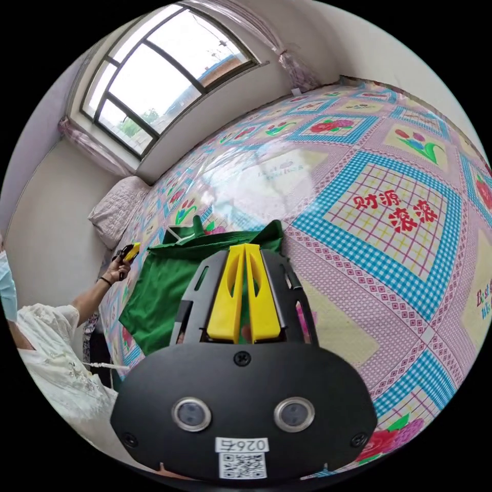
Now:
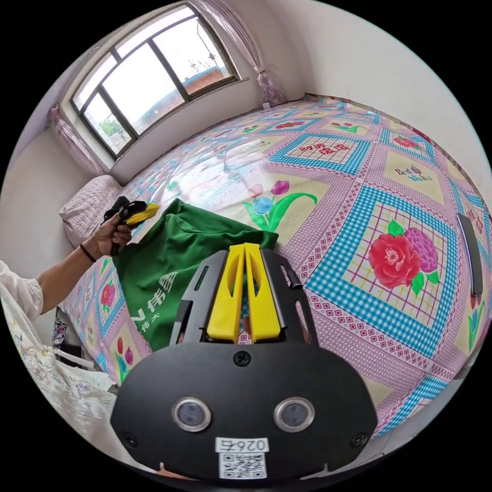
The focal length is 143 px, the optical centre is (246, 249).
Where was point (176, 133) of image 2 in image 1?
[197, 130]
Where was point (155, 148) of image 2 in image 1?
[178, 146]
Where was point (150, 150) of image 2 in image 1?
[174, 149]
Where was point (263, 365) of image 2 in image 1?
on the gripper
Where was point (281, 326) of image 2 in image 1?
on the gripper
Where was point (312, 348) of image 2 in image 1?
on the gripper
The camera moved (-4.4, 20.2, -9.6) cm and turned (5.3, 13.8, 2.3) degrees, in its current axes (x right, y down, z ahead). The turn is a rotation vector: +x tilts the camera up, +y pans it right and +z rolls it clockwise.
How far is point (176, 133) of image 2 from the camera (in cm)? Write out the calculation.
Same point in image 1: (197, 130)
Lens distortion: too large to triangulate
Estimated depth ~ 132.5 cm
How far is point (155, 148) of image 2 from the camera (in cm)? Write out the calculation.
Same point in image 1: (178, 146)
Lens distortion: too large to triangulate
Estimated depth ~ 142.0 cm
